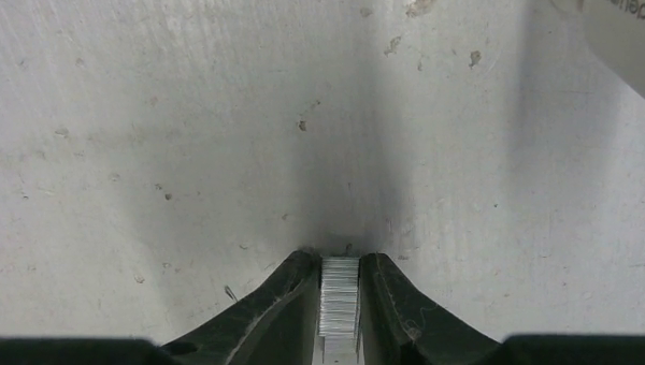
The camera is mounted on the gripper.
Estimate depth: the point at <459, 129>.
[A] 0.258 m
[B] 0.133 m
[B] 0.133 m
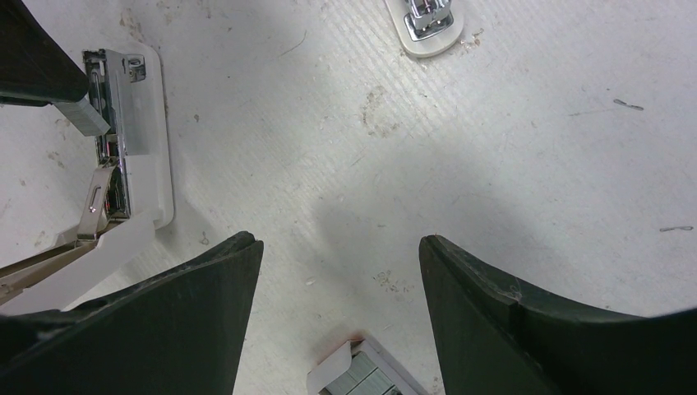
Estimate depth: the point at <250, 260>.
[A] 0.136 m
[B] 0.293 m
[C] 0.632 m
[A] 0.136 m
